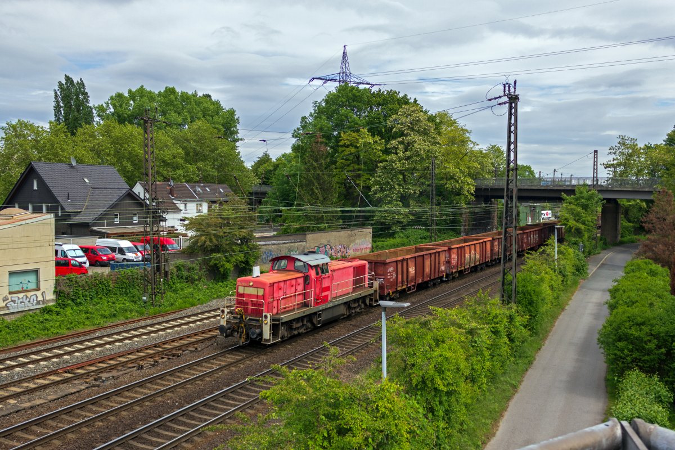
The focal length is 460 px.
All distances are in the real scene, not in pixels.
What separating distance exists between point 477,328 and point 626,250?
186 feet

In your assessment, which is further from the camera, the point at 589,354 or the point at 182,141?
the point at 182,141

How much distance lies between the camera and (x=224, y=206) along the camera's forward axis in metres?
32.3

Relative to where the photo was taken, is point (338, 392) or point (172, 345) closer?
point (338, 392)

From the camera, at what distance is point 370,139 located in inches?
2117

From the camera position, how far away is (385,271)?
25859 millimetres

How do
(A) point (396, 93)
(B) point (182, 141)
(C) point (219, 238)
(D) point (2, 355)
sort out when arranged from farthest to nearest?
(B) point (182, 141) > (A) point (396, 93) > (C) point (219, 238) > (D) point (2, 355)

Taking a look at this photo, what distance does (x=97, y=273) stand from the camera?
85.8 ft

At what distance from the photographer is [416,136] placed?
172 feet

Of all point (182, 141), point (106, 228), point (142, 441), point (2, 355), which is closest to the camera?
point (142, 441)

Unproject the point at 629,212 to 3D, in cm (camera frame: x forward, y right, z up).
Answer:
(7775, 4904, 203)

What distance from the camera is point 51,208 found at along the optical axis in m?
43.9

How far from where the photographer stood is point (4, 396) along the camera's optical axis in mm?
13664

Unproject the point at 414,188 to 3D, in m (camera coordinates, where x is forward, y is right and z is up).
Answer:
(51.28, 8.50, 4.02)

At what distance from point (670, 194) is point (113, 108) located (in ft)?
260

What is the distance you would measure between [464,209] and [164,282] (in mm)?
37739

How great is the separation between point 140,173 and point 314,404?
202 ft

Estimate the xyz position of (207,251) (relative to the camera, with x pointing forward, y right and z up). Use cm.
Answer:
(3206, -897, -185)

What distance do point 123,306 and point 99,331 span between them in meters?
3.61

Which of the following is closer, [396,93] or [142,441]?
[142,441]

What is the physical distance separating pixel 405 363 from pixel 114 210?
120ft

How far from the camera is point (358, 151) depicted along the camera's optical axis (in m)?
55.7

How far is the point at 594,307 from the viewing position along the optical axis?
27359mm
